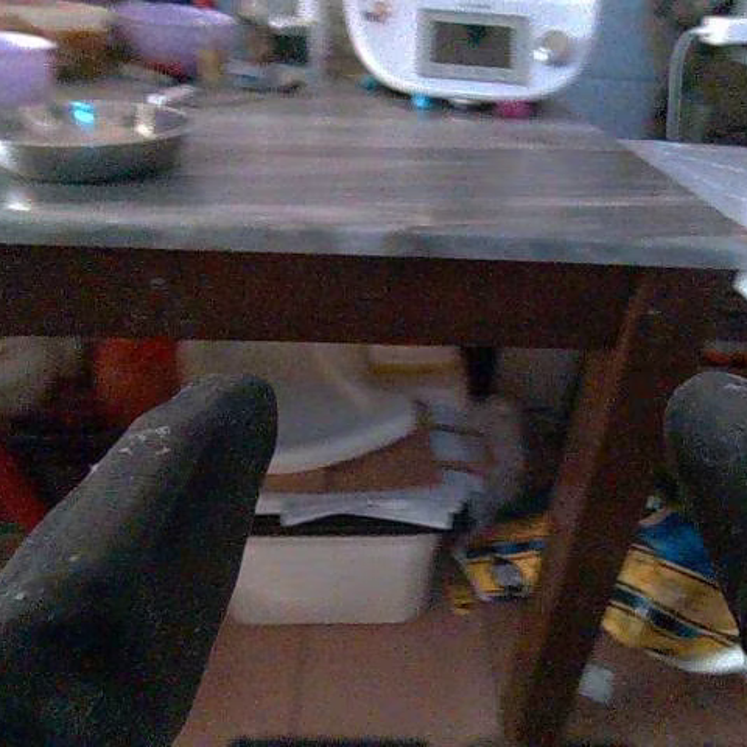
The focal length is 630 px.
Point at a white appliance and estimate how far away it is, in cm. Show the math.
Location: (472, 50)
Edge pixels: (355, 50), (587, 50)
Size in pixels = 587 - 355 = 232 px
Actual size: about 24.7 cm
Distance = focal length * actual size / size in pixels = 630 * 24.7 / 232 = 67.1 cm
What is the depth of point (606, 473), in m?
0.486
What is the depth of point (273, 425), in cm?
10.2
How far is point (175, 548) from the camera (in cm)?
6.5
